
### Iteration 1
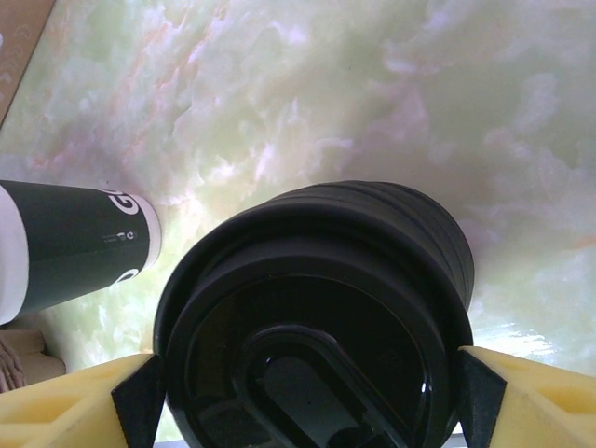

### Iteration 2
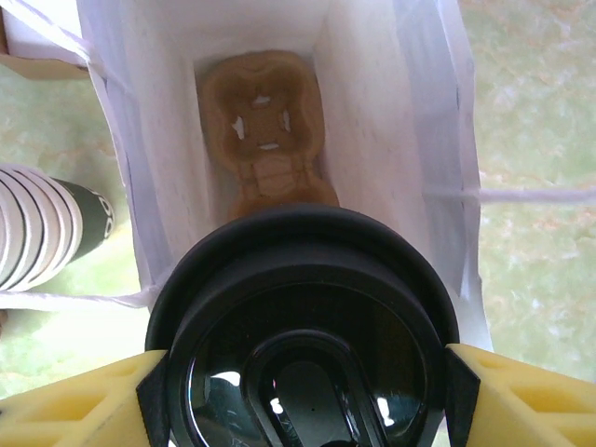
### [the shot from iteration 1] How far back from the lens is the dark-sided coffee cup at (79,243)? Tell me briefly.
Looks like 20.4 cm.

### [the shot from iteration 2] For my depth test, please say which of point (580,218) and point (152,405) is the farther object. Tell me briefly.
Point (580,218), I'd say.

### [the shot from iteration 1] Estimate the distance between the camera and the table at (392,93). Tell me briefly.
Depth: 17.9 cm.

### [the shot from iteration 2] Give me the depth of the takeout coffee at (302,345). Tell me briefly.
Approximately 8.3 cm.

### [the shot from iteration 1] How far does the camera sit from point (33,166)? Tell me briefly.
34.2 cm or so.

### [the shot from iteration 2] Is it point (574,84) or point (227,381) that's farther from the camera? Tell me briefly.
It's point (574,84).

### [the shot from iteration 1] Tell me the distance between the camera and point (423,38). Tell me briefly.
I'd say 17.0 cm.

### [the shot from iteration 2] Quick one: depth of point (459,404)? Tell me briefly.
Maybe 8.0 cm.

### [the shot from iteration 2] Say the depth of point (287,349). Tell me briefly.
8.3 cm or so.

